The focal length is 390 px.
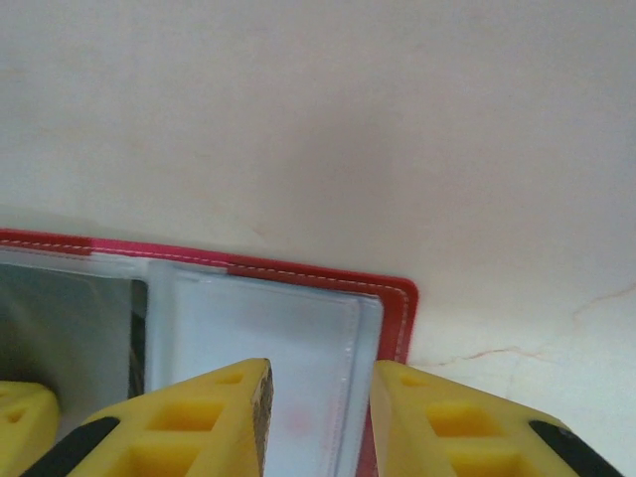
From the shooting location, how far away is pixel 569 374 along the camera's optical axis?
123mm

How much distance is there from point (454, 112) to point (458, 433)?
0.266ft

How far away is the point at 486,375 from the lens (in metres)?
0.125

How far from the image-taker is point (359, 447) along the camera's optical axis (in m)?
0.134

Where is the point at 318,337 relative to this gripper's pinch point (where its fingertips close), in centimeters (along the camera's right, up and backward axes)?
(-0.1, 0.2, -3.1)

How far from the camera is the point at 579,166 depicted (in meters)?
0.110

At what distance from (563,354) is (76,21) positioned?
0.176 metres

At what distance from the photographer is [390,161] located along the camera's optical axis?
11.3 centimetres

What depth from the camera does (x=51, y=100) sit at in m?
0.114

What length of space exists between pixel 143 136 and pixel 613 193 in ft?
0.451

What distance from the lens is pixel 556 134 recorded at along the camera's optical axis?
108mm

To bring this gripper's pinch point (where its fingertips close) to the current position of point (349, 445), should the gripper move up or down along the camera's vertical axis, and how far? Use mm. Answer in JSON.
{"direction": "down", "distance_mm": 38}

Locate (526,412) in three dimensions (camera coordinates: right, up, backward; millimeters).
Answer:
(37, -30, -67)

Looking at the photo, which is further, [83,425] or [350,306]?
[350,306]

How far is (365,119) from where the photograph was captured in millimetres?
110

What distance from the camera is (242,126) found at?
4.44 inches

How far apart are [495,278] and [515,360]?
0.094ft

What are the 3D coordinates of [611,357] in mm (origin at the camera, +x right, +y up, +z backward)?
(93, -37, -121)

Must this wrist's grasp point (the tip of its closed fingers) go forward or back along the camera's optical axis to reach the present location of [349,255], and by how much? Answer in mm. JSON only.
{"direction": "forward", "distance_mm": 26}

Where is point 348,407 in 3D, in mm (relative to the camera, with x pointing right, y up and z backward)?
(11, -57, -130)

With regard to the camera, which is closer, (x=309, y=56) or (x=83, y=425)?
(x=83, y=425)

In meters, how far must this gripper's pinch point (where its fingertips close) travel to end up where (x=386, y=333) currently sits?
0.036

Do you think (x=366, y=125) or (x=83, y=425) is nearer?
(x=83, y=425)

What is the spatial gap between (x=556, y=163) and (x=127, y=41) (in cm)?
12.6

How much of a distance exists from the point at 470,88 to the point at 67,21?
0.377 feet
